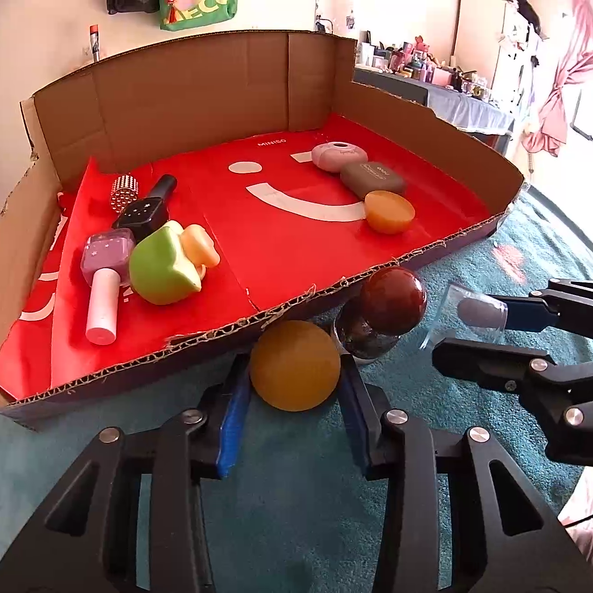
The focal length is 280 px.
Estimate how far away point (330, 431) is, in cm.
10.8
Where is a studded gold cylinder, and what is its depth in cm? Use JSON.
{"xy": [123, 194], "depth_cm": 18.9}
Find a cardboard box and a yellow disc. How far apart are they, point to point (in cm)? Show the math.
Cardboard box: at (280, 81), depth ~ 25.9 cm
Yellow disc: at (295, 359), depth ~ 10.5 cm
Gap in the image plane ~ 26.8 cm
Depth gap = 25.9 - 10.5 = 15.4 cm
Straight-line distance = sqrt(gap in the image plane**2 + depth gap**2) = sqrt(26.8**2 + 15.4**2) = 30.9 cm
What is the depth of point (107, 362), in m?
0.12
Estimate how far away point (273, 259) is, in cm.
16.6
